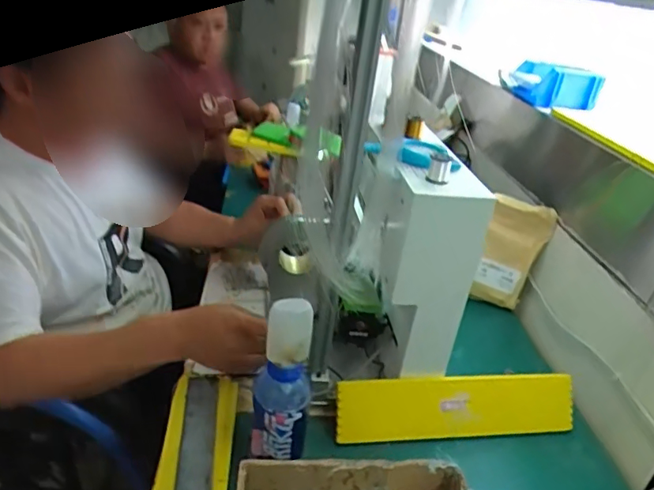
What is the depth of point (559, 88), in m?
1.056
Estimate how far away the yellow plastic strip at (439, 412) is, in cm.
72.9
